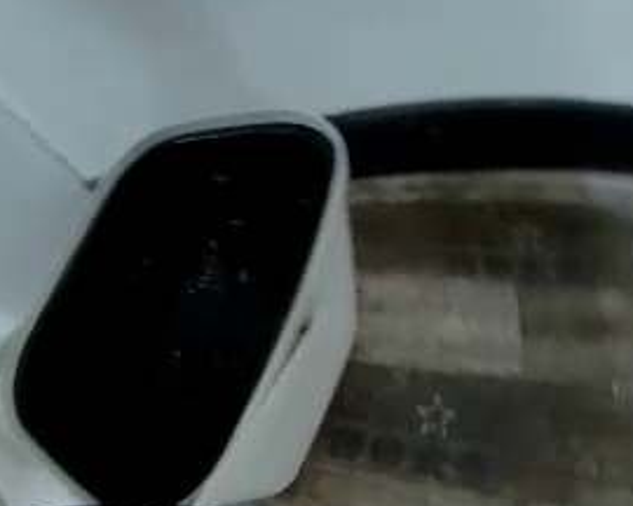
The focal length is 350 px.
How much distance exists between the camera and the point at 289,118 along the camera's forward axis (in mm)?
245

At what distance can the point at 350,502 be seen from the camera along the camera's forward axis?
294 mm

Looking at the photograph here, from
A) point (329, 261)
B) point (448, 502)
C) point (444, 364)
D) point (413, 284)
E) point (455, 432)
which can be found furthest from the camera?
point (413, 284)

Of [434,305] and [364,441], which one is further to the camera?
[434,305]

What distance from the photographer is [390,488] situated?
0.30 m

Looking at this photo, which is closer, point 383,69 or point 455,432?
point 455,432

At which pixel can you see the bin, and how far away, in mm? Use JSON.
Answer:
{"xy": [191, 301], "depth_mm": 265}

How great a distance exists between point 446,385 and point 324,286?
0.21 m

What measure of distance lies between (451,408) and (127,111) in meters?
0.49

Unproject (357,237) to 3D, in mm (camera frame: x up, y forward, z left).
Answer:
(18, 453, -48)

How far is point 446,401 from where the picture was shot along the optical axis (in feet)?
1.11

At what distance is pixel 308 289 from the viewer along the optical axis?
0.565 ft

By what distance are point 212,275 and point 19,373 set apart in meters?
0.17

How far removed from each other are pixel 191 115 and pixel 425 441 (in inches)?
17.21

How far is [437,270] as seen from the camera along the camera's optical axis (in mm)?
413

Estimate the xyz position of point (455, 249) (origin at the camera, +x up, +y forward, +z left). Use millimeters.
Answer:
(7, 424, -152)

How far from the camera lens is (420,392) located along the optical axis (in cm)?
34.5

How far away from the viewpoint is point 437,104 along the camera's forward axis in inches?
16.27
